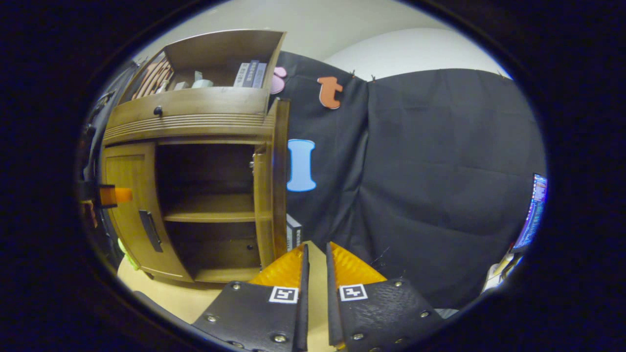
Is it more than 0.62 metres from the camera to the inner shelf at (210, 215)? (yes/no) no
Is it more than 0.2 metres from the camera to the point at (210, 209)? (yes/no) yes
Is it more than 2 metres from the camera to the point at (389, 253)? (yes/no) no
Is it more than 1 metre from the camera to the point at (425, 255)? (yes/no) no
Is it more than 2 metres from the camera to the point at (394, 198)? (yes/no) no
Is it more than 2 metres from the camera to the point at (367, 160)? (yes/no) no
